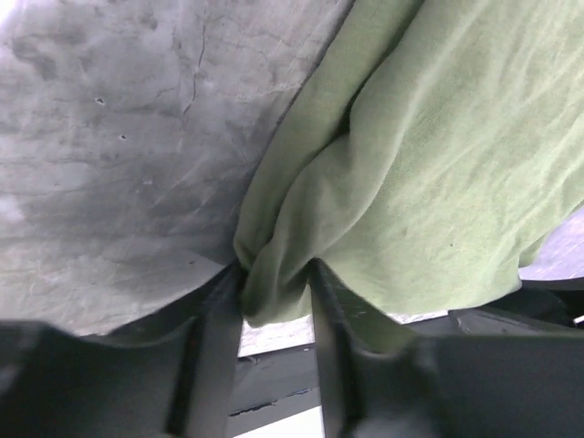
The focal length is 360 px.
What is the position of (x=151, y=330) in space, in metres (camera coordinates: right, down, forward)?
(-0.029, 0.022, 0.073)

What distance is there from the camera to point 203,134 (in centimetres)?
10.1

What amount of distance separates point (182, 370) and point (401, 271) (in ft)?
0.391

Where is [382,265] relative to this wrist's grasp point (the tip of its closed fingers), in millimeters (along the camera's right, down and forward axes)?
(46, 2, 6)

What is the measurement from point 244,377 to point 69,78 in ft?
0.652

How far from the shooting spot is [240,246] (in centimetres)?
13.1

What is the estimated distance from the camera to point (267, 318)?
0.469ft

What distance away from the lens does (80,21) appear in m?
0.072

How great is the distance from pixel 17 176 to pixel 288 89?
0.074m

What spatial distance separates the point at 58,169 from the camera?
3.54 inches

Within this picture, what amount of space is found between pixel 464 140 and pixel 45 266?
0.463 ft

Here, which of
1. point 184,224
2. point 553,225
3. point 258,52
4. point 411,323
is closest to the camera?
point 258,52

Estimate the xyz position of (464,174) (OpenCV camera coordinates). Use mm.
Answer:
(66, -18, 135)

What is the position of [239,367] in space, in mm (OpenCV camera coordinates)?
(-31, 88, 215)

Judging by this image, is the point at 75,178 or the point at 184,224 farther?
the point at 184,224

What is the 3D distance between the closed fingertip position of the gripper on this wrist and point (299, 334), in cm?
9.3

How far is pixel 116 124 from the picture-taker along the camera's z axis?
3.49 inches

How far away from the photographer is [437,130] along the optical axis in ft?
0.370

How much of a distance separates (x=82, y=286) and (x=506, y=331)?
0.245 meters

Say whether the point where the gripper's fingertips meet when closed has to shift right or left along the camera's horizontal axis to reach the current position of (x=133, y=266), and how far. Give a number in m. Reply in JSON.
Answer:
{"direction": "left", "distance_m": 0.049}

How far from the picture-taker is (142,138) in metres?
0.094

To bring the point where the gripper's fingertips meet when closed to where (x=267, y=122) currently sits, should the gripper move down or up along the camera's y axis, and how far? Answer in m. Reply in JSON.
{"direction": "up", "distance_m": 0.048}

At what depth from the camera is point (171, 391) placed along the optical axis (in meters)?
0.060

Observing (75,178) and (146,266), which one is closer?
(75,178)

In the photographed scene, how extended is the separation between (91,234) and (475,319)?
0.237m

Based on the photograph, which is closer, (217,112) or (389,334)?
(389,334)

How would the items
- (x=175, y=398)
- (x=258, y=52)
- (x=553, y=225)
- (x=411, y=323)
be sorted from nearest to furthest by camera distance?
1. (x=175, y=398)
2. (x=258, y=52)
3. (x=553, y=225)
4. (x=411, y=323)
